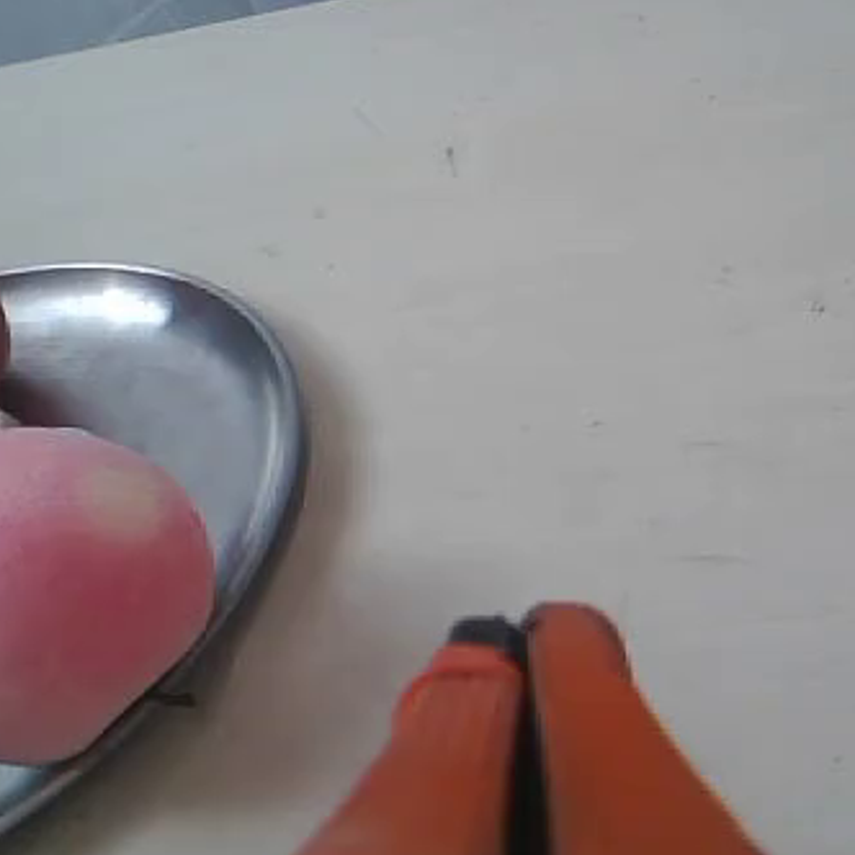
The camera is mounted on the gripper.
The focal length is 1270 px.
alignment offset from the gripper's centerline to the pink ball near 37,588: Left 0.102 meters, then down 0.064 meters
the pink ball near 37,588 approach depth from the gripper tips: 0.135 meters
